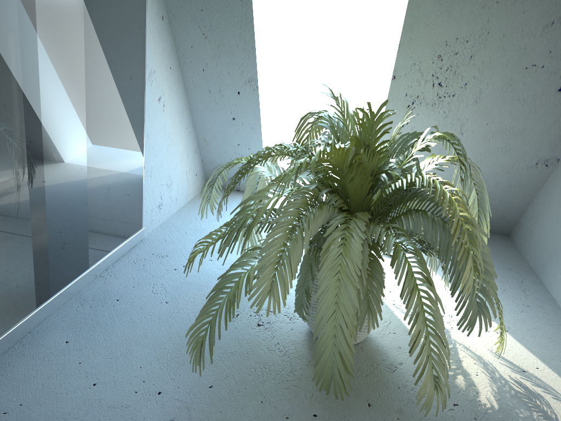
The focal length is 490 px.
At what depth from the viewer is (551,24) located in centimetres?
194

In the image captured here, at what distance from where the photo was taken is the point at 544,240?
2549 millimetres

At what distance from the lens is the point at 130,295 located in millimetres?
1923

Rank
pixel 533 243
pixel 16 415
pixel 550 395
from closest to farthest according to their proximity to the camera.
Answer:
pixel 16 415
pixel 550 395
pixel 533 243

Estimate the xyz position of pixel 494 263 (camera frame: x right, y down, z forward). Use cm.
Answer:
(117, 29, 265)

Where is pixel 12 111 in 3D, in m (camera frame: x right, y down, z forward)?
(-0.77, -0.28, 1.39)

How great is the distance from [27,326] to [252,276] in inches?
33.2

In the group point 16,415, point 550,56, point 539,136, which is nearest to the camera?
point 16,415

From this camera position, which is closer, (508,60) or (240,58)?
(508,60)

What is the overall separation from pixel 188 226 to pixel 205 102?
0.70m

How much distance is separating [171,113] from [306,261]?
4.47 feet

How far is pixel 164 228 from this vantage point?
259cm

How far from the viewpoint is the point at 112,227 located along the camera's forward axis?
6.89ft

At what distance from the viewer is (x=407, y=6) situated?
6.59 ft

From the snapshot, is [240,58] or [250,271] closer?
[250,271]

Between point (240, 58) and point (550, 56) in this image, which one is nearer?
point (550, 56)

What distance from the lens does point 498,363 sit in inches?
69.7

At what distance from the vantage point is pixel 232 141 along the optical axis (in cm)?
294

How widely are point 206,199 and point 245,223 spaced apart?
59cm

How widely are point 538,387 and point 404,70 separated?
143 centimetres

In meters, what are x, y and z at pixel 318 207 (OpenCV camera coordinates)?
(0.11, -0.01, 1.45)

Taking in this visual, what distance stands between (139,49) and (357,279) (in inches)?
55.9

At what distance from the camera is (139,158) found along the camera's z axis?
2.26 meters
